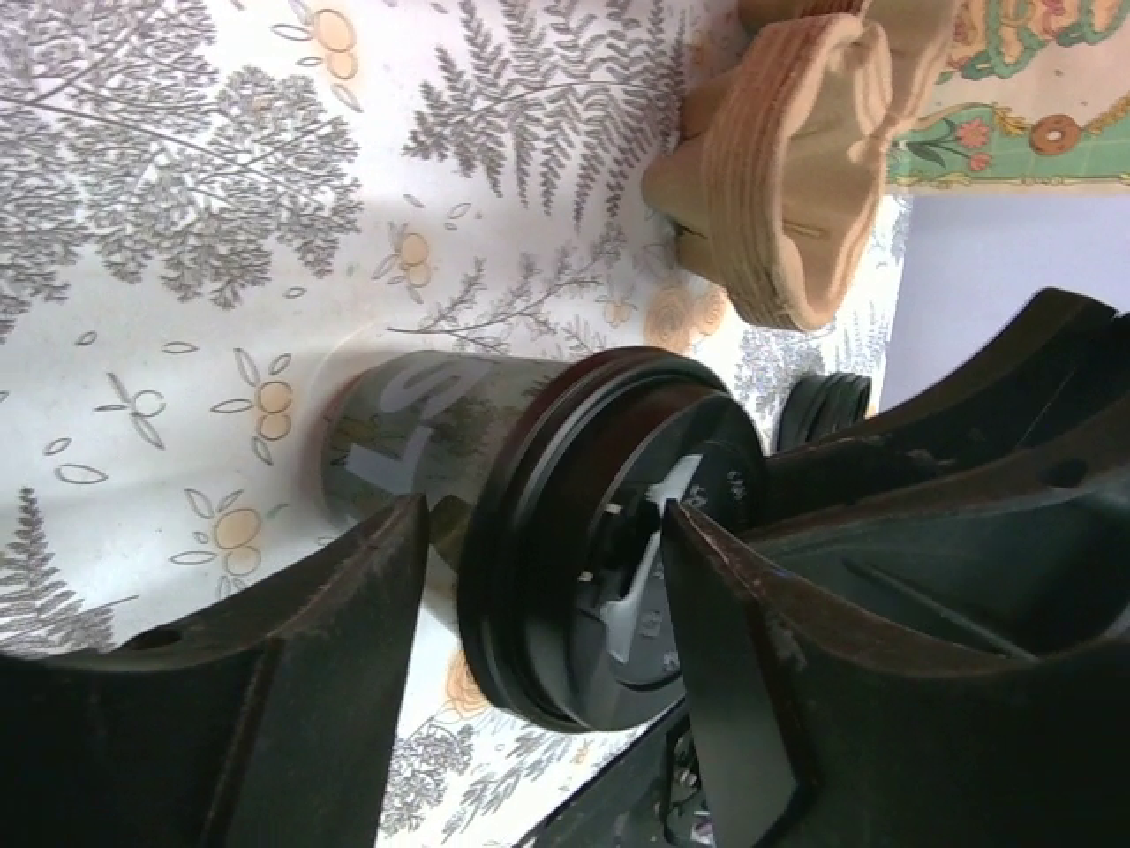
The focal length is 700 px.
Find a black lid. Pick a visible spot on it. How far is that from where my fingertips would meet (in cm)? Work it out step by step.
Where the fingertips would meet: pixel (544, 514), depth ≈ 14.9 cm
Black lid: pixel (638, 428), depth ≈ 14.1 cm
Ahead = object depth − fingertip depth = 14.1 − 14.9 = -0.8 cm
Right of the fingertips ≈ 1.9 cm
Down from the fingertips ≈ -1.8 cm
Total distance = √(ahead² + right² + down²) = √((-0.8)² + 1.9² + (-1.8)²) = 2.7 cm
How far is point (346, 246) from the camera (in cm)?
19.3
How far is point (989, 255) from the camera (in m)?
0.588
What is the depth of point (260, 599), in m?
0.088
